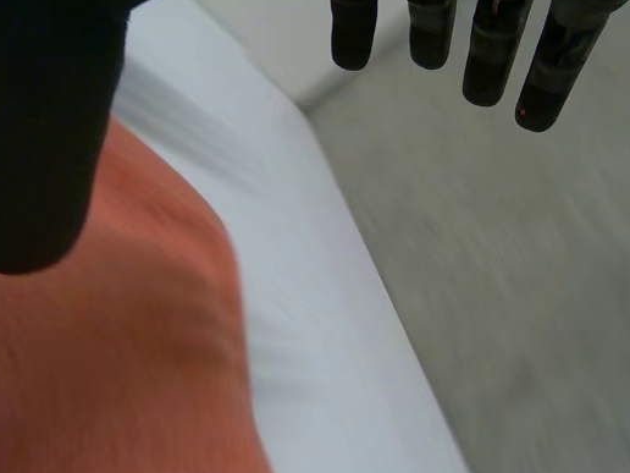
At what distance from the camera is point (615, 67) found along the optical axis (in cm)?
61.1

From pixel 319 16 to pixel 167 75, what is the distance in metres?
0.404

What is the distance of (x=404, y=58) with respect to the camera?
815mm

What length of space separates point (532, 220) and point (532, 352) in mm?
168

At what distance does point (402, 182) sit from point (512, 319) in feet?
0.865

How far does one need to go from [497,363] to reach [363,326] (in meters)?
0.192

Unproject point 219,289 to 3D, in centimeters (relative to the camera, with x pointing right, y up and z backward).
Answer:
(-6.3, -3.5, -32.2)

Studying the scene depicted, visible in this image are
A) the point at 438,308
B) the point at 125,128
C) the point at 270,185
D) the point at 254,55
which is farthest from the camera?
the point at 254,55

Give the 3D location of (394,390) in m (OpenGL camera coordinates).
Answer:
(0.083, -0.159, -0.492)

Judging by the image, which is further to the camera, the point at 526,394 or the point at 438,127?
the point at 438,127

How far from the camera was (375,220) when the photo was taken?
29.22 inches

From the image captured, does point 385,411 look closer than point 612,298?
Yes

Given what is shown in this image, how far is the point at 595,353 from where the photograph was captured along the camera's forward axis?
52.5cm

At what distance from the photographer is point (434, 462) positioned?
471 mm

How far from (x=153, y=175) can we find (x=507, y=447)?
19.16 inches

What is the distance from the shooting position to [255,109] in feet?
2.113

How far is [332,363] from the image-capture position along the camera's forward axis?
0.404 metres

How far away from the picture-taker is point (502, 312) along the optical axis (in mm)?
595

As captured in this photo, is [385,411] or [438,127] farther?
[438,127]

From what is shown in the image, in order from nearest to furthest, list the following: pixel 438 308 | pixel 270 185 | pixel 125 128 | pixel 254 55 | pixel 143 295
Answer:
pixel 143 295
pixel 125 128
pixel 270 185
pixel 438 308
pixel 254 55

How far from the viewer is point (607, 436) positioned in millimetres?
493

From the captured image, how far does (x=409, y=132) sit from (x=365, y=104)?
0.113 metres

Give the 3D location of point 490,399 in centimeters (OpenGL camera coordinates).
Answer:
(21.2, -19.6, -57.0)
